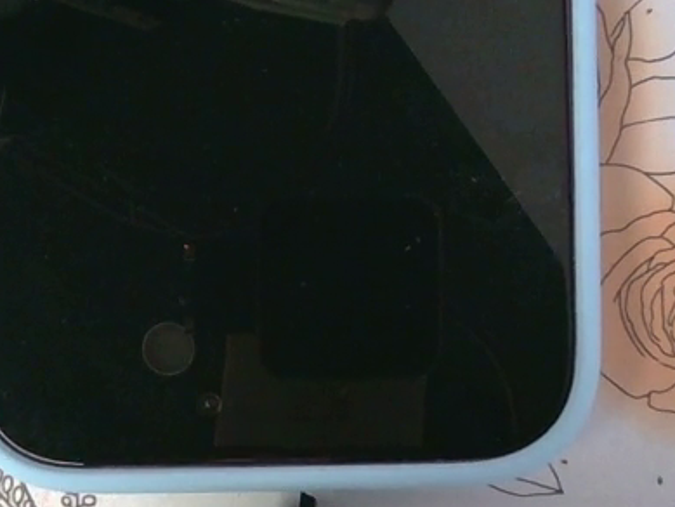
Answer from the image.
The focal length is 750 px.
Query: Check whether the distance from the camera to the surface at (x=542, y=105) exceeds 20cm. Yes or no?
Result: no
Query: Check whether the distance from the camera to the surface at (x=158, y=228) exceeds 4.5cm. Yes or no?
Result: yes
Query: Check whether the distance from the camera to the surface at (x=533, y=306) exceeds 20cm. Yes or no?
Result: no
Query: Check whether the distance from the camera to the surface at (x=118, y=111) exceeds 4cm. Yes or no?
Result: yes
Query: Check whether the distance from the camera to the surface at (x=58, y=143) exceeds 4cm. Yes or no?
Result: yes
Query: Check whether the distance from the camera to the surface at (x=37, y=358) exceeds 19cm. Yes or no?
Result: no
